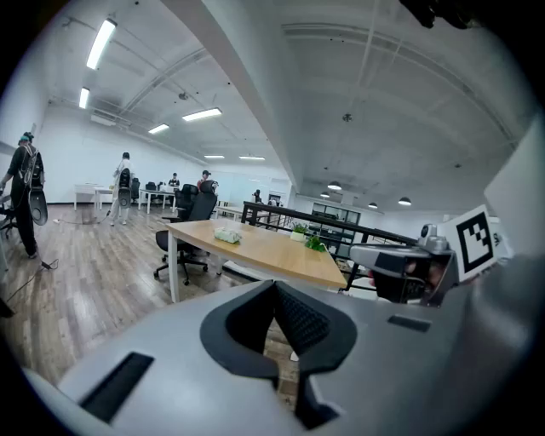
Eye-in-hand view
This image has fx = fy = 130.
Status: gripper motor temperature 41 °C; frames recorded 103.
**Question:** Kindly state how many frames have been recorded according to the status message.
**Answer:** The status message reports that 103 frames have been recorded.

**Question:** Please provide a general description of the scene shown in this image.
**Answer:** The image shows a spacious, brightly lit indoor workspace with white walls, a white ceiling and wood-look flooring, seen through a wide-angle lens. Several people are standing in the background among desks and office chairs. A gripper occupies the foreground, with a wooden-topped table beyond it.

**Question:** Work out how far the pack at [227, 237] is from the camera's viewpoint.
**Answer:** around 76 cm

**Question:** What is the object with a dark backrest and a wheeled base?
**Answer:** An office chair

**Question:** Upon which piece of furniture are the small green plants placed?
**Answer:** The wooden-topped table

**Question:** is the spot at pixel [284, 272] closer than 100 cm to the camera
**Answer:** yep

